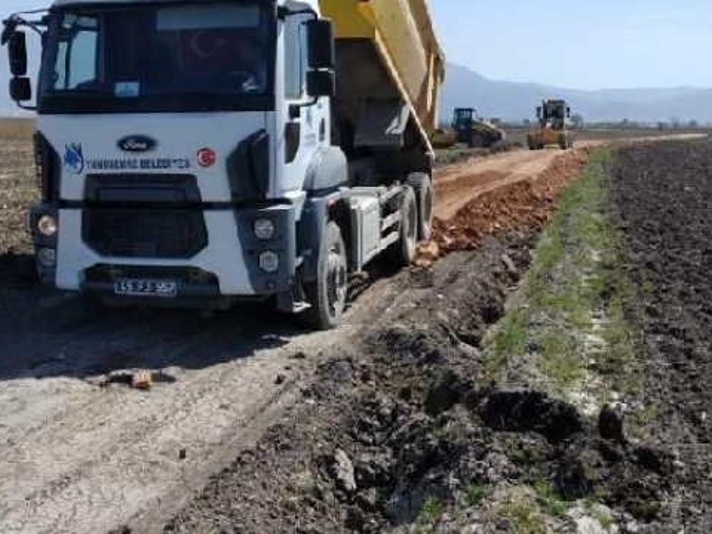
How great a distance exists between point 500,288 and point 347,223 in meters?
2.44

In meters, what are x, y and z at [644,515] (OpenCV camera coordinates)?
(1.47, 1.26, 5.14)

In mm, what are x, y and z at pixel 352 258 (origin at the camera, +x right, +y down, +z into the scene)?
(-38, -83, 10267)

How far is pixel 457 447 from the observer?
596 centimetres

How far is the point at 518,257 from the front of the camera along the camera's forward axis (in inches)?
558

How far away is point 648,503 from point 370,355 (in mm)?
3807

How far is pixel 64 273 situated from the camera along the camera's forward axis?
28.5 feet

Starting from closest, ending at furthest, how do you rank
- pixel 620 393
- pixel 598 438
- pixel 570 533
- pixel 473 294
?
pixel 570 533
pixel 598 438
pixel 620 393
pixel 473 294

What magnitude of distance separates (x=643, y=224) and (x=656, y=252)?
3.45 meters

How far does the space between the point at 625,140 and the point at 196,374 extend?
65957 mm

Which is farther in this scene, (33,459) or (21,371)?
(21,371)

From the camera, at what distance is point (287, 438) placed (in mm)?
6570

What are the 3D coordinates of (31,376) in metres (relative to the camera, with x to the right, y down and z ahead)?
(-2.58, 0.87, 7.95)

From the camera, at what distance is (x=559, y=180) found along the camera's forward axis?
2864 cm

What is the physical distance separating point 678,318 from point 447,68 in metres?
7.46

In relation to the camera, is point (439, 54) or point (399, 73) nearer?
point (399, 73)

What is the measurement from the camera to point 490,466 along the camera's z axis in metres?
5.57

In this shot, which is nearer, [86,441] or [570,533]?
[570,533]

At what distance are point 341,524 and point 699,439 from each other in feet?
7.70

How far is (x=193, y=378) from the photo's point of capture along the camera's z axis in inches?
313

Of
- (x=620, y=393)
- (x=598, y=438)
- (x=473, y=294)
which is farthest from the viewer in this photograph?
(x=473, y=294)

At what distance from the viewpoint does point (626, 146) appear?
184 feet

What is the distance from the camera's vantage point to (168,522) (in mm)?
5258
